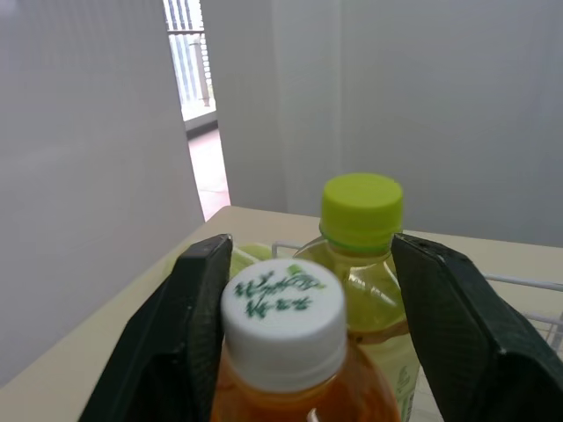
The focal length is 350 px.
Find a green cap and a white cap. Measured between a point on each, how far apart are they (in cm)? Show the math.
Green cap: pixel (362, 202), depth ≈ 10.0 cm
White cap: pixel (282, 305), depth ≈ 7.5 cm
Difference across the image ≈ 3.3 cm
Depth difference = 10.0 − 7.5 = 2.5 cm
Total distance = √(difference across the image² + depth difference²) = √(3.3² + 2.5²) = 4.1 cm
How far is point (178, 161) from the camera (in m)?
0.911
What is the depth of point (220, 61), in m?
0.792
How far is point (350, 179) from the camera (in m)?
0.112
